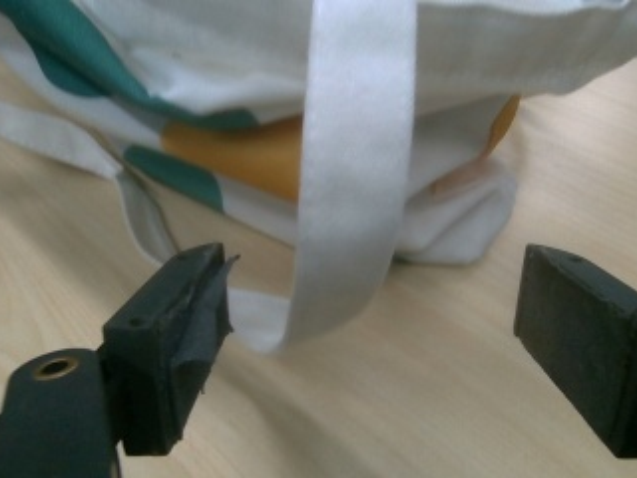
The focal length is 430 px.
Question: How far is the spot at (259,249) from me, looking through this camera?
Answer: ~22 cm

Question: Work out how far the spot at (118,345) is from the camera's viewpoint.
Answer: ~6 cm

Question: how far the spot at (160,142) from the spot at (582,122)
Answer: ~31 cm

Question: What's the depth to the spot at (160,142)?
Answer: ~18 cm

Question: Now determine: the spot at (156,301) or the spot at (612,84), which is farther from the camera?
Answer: The spot at (612,84)

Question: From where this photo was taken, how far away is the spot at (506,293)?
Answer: ~21 cm

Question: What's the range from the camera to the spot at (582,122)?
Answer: ~32 cm

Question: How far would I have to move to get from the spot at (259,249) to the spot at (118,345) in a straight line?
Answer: ~15 cm

